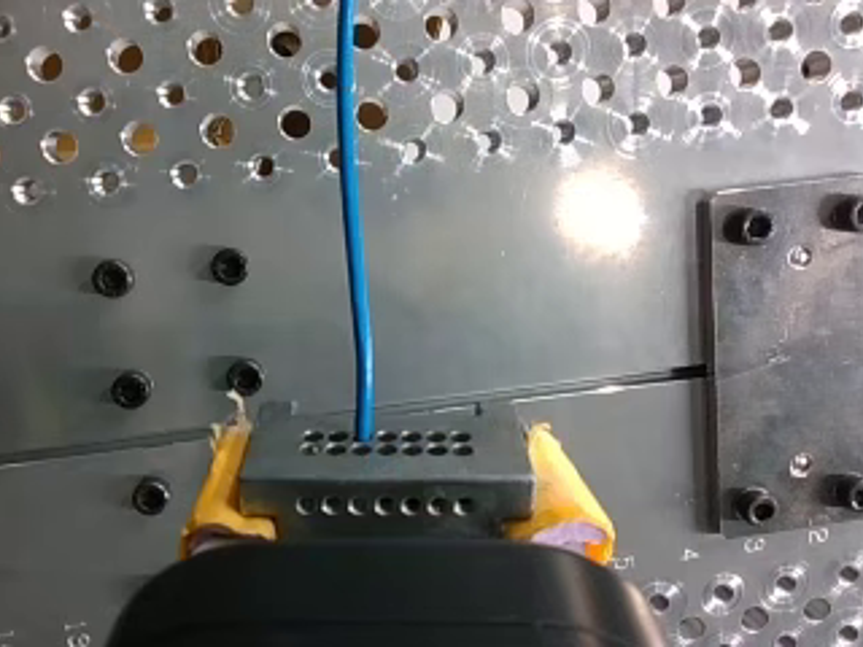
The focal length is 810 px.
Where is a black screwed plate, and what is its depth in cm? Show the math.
Location: (791, 354)
Endpoints: (789, 183), (801, 525)
Apparent size = √((801 - 789)² + (525 - 183)²) = 342 px
True size ≈ 9.9 cm
Distance = focal length · true size / apparent size = 810 · 9.9 / 342 = 23.4 cm
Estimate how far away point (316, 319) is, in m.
0.22
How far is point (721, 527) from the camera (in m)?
0.24
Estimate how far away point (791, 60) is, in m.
0.22
